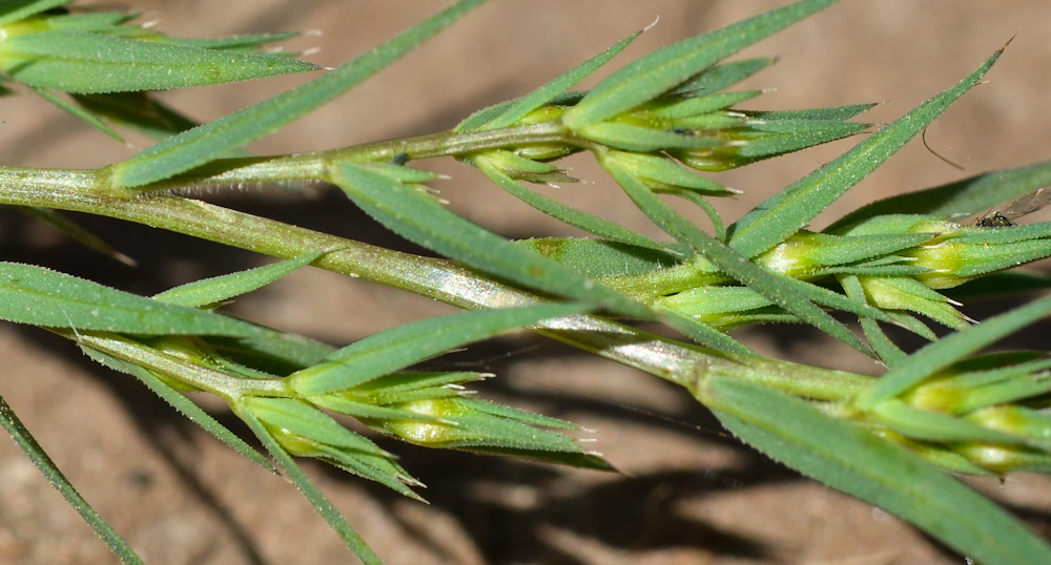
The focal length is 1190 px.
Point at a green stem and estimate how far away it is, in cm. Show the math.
Pixel: (330, 157)
Endpoints: (6, 169), (591, 144)
Span in the image = sqrt((591 - 6)**2 + (169 - 144)**2) = 586 px
Actual span ~ 1.5 cm
Distance = focal length * actual span / span in the image = 1190 * 1.5 / 586 = 3.0 cm
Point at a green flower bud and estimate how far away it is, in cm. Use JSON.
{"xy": [327, 441], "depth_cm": 3.0}
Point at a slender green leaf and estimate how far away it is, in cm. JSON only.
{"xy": [470, 238], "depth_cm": 2.6}
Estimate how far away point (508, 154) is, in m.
0.03
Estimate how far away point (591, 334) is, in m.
0.03
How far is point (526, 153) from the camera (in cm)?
3.0
